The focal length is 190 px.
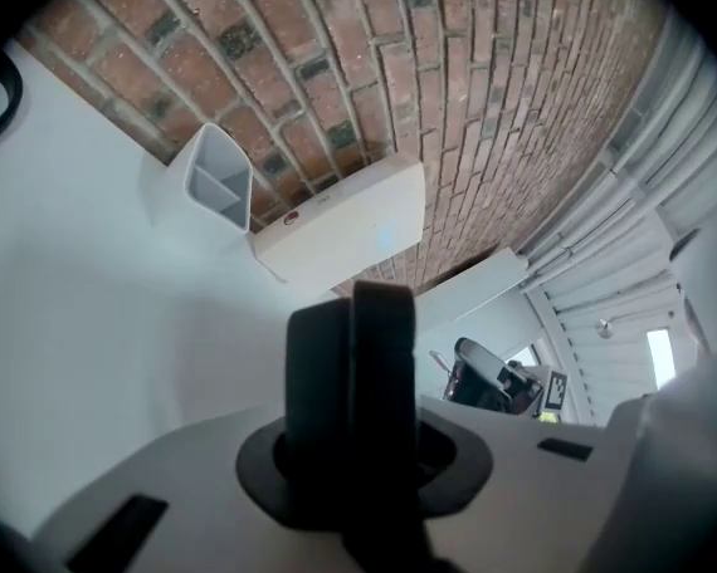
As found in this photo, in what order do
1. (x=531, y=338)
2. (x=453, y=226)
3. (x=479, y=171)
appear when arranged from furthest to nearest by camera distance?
(x=531, y=338) > (x=453, y=226) > (x=479, y=171)

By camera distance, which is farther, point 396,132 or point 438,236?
point 438,236

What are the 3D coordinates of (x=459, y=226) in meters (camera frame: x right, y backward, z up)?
(0.429, -0.744, 0.258)

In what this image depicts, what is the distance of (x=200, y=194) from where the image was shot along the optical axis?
0.172m

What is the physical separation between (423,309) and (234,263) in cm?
120.4

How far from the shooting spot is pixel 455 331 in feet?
6.999

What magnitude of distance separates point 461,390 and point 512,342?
8.730ft

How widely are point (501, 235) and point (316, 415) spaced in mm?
1497

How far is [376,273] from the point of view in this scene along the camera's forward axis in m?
0.822

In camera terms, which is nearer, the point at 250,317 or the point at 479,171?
the point at 250,317

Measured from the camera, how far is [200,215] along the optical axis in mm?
146

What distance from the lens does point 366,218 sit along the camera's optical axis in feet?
1.091

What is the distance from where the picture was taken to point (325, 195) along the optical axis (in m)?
0.301

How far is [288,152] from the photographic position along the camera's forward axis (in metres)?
0.258

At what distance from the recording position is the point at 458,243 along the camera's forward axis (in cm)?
90.9

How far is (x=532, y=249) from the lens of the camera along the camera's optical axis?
1614 millimetres

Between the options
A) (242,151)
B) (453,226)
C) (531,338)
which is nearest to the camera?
(242,151)

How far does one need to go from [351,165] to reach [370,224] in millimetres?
118

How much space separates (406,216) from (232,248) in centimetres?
32.2

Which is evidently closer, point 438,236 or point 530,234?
point 438,236

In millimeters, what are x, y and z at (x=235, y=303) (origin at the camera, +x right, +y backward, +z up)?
(-157, -219, -20)

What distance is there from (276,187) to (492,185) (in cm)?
68.4

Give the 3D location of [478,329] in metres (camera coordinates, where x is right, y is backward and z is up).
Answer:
(1.498, -2.113, -0.526)
